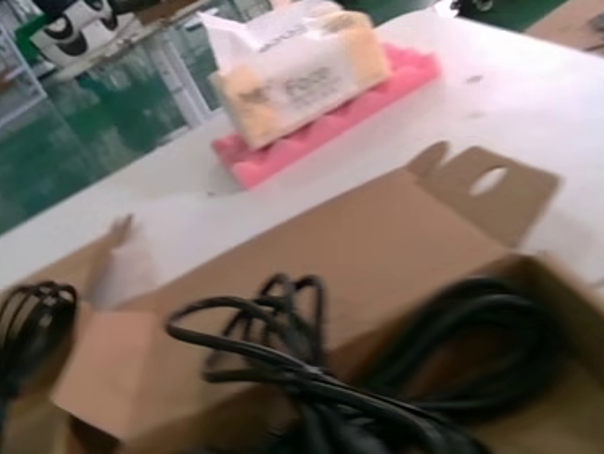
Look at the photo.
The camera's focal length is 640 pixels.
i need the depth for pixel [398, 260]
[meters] 0.382 m
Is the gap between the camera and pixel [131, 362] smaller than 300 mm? No
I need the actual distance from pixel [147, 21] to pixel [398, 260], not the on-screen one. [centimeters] 170.7 cm
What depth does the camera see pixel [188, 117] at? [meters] 2.070 m
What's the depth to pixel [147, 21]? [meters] 1.873 m
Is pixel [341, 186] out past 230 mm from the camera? Yes
